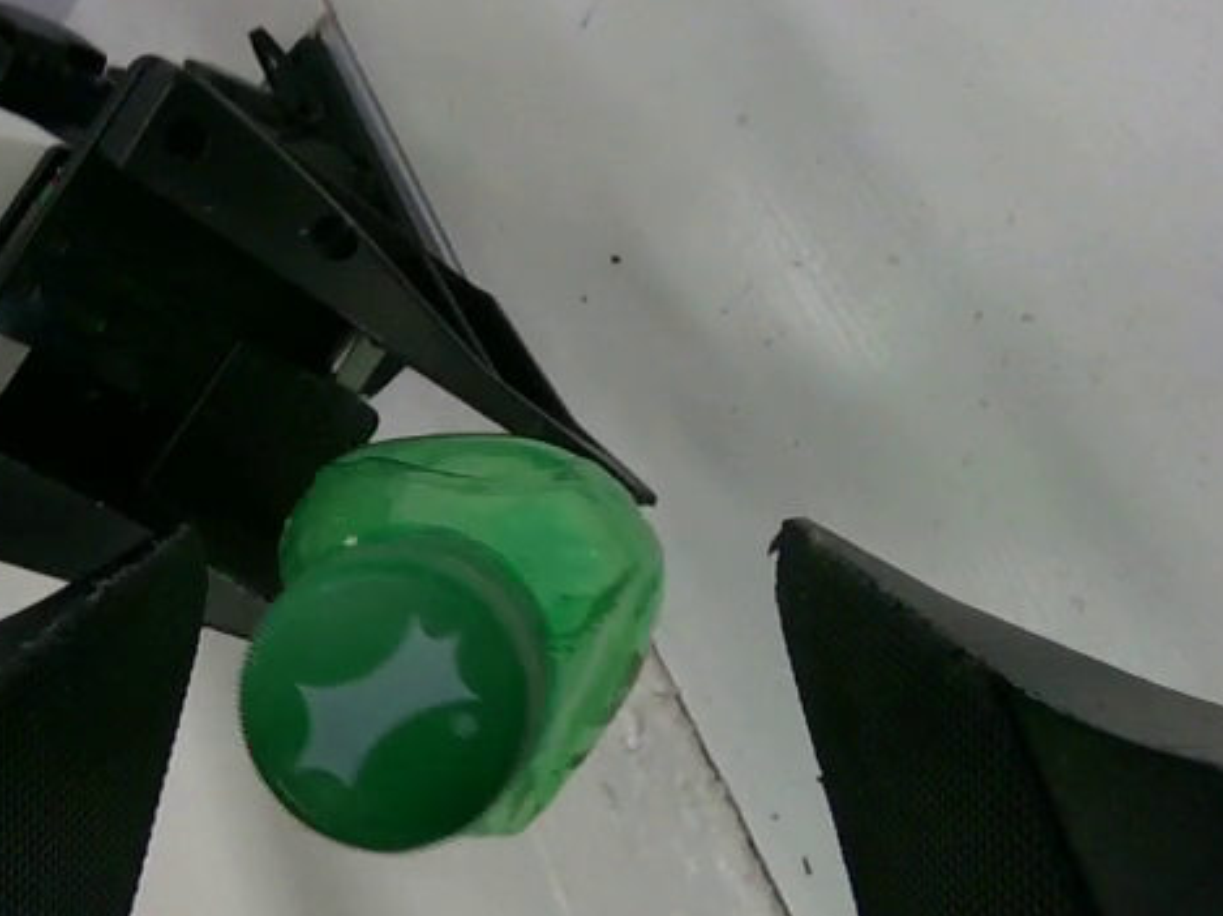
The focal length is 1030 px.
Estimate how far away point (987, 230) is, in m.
0.354
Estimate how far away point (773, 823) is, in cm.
38.5
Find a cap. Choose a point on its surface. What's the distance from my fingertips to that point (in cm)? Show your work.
Where the fingertips would meet: at (493, 513), depth ≈ 14.9 cm
Cap: at (397, 666), depth ≈ 11.0 cm
Forward = object depth − fingertip depth = 11.0 − 14.9 = -3.9 cm
Right of the fingertips ≈ -1.0 cm
Down from the fingertips ≈ 1.2 cm
Distance = √(forward² + right² + down²) = √((-3.9)² + (-1.0)² + 1.2²) = 4.2 cm
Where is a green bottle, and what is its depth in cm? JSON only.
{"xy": [449, 648], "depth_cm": 11.1}
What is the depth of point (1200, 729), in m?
0.073
